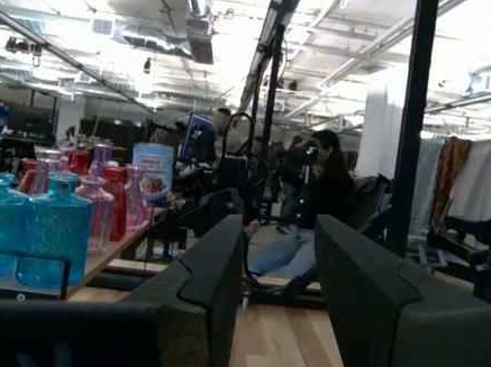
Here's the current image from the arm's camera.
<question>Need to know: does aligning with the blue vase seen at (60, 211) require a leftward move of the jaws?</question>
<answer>yes</answer>
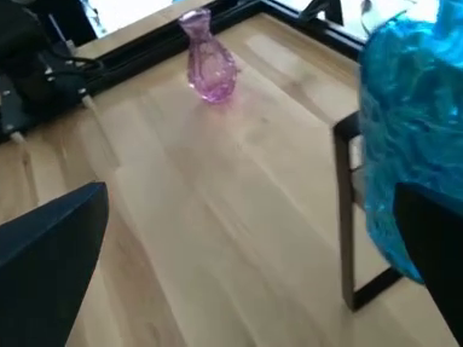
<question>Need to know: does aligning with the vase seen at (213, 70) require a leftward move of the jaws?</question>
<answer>yes</answer>
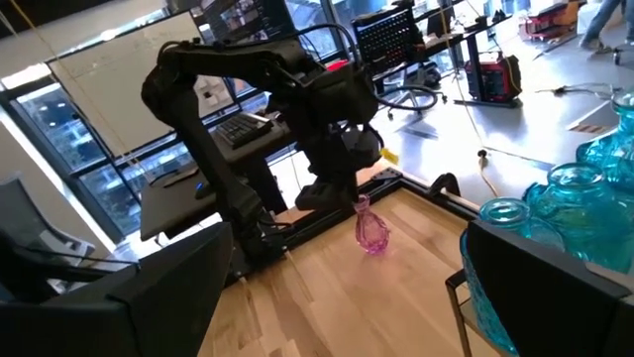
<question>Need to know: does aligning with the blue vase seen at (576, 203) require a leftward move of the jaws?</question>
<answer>no</answer>
